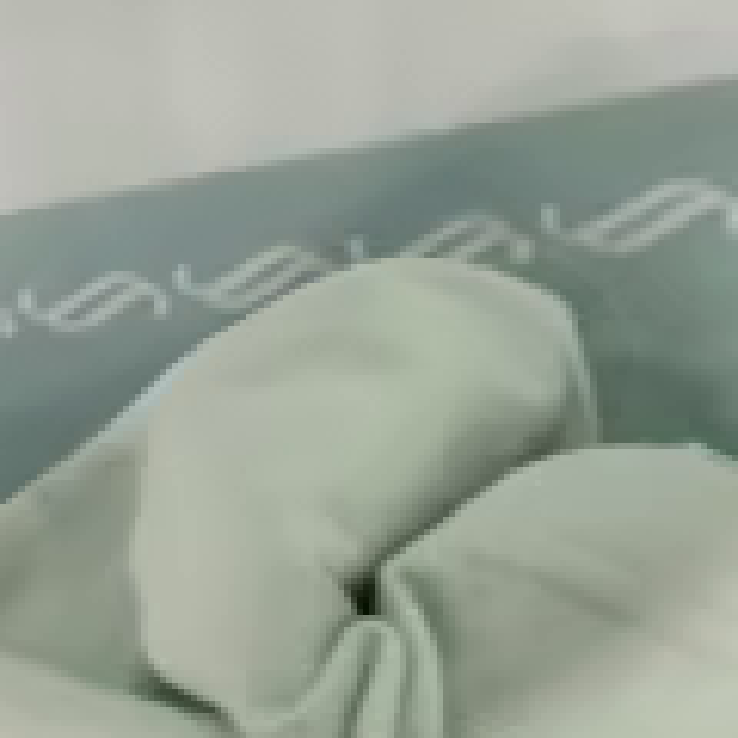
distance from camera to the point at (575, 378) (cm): 23.0
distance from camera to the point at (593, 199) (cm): 23.8
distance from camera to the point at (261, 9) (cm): 25.6
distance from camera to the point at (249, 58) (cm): 25.9
